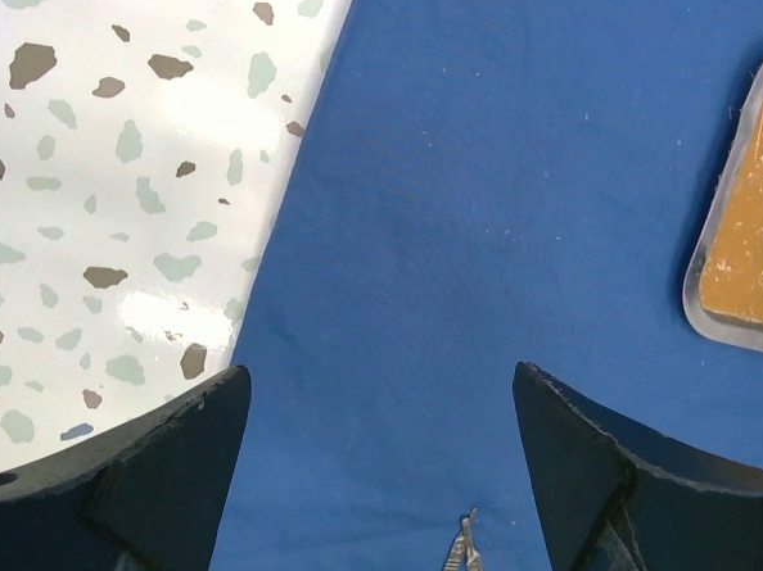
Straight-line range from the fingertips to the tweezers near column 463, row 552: 22.3 cm.
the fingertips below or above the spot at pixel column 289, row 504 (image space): Above.
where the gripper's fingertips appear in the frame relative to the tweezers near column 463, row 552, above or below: Above.
